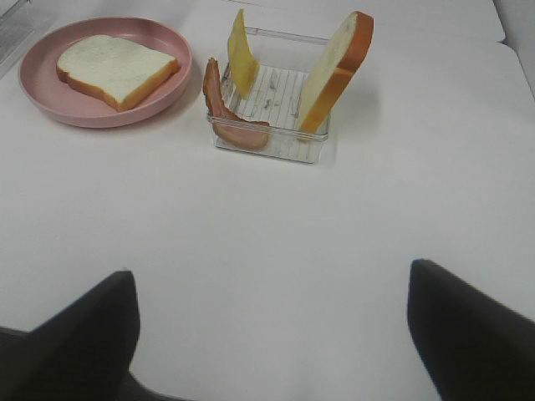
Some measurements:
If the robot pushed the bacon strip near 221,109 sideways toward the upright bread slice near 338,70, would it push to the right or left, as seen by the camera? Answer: right
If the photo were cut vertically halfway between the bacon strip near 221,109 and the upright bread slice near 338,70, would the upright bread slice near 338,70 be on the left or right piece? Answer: right
